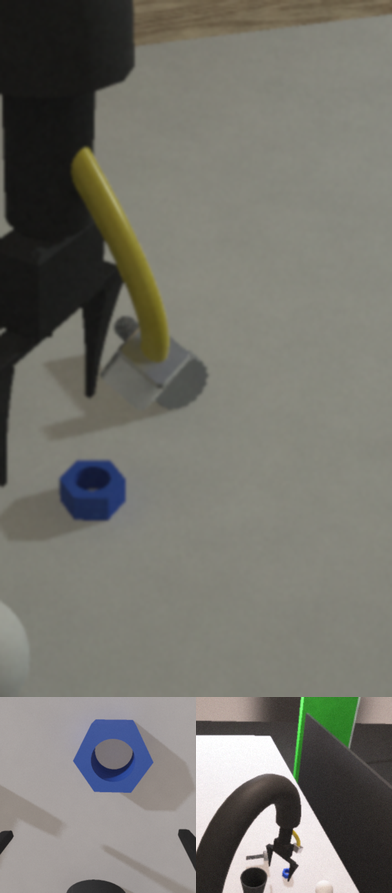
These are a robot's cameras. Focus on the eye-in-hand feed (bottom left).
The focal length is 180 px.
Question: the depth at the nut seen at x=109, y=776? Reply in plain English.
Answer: The nut seen at x=109, y=776 appears at a camera distance of 9.1 centimeters.

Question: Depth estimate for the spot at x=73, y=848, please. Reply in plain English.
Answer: The spot at x=73, y=848 lies at roughly 13.4 centimeters from the camera.

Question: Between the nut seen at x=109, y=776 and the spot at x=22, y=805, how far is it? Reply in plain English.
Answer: A string stretched from the spot at x=22, y=805 to the nut seen at x=109, y=776 would measure 6.4 centimeters.

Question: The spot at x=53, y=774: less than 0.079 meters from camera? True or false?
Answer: false

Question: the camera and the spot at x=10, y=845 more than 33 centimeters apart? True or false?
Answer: false

